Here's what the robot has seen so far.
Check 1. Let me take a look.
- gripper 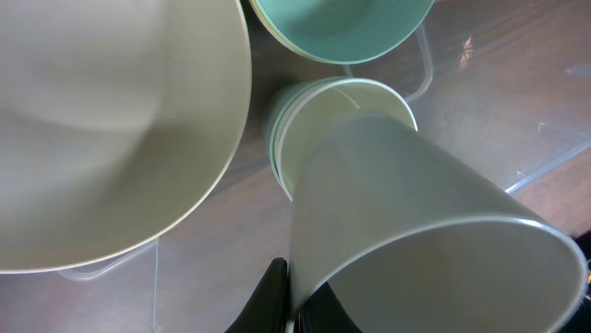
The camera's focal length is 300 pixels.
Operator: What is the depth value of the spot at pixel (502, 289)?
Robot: The spot at pixel (502, 289) sits about 10.1 cm away.
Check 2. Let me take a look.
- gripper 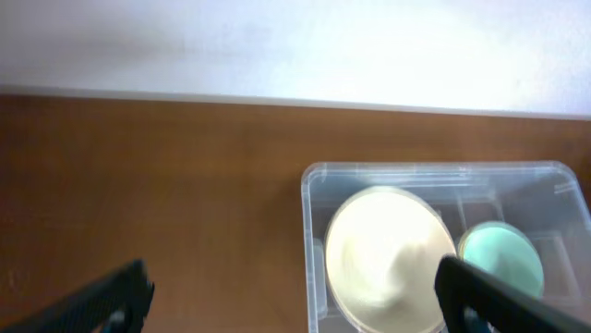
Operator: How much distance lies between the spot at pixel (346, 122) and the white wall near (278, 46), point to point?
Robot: Best guess: 20.5 cm.
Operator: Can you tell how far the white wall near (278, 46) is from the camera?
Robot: The camera is 44.6 cm from the white wall near (278, 46).
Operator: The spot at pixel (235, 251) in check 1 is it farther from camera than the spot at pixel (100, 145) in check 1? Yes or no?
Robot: yes
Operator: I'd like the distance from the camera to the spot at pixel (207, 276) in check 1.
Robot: Somewhere near 27.8 cm.
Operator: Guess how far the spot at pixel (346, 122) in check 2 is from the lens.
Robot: Maybe 58.0 cm.
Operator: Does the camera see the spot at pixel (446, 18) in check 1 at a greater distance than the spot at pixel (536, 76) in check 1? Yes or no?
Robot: no
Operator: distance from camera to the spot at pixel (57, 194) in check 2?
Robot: Around 49.0 cm.
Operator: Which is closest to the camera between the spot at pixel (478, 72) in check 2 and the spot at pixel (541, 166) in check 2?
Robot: The closer one is the spot at pixel (541, 166) in check 2.
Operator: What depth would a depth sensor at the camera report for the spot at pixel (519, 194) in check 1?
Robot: It's about 35.7 cm away.
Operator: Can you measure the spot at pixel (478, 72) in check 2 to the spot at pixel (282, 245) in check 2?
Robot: Around 43.6 cm, point to point.
